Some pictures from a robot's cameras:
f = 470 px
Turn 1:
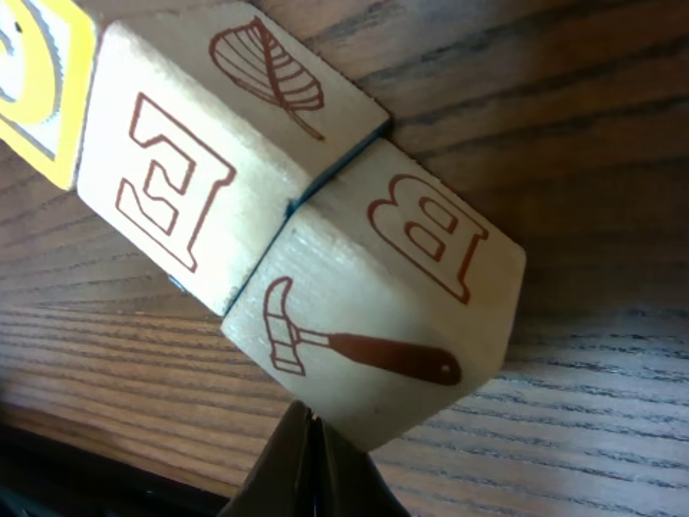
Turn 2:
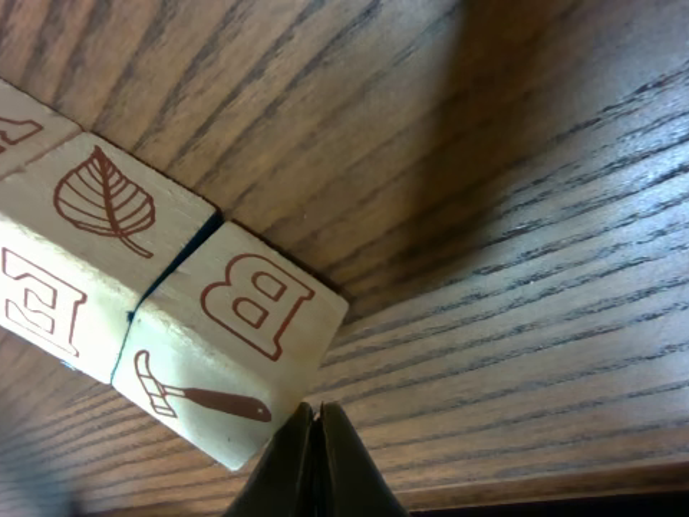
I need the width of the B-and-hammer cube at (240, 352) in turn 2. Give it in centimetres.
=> 3.2
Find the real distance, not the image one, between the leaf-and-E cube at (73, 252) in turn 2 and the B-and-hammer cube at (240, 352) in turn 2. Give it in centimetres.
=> 3.3
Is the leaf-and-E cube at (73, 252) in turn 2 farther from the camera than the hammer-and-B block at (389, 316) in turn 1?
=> Yes.
